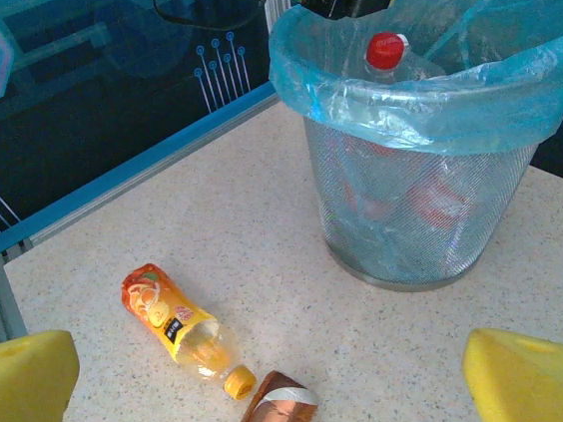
Operator: To reach the bin located at 411,202, does the orange bottle located at 173,325 need to go left or right, judging by the image?
(a) right (b) left
Robot: (a) right
Operator: Select right or left: which side of the brown bottle located at 277,415 is the gripper on in the image?
(a) left (b) right
Robot: (a) left
Operator: In which vertical direction within the image would the gripper move away from the brown bottle located at 277,415?
(a) down (b) up
Robot: (b) up
Operator: On the screen, to get to the bin located at 411,202, which vertical direction does the orange bottle located at 173,325 need to take?
(a) up (b) down
Robot: (a) up
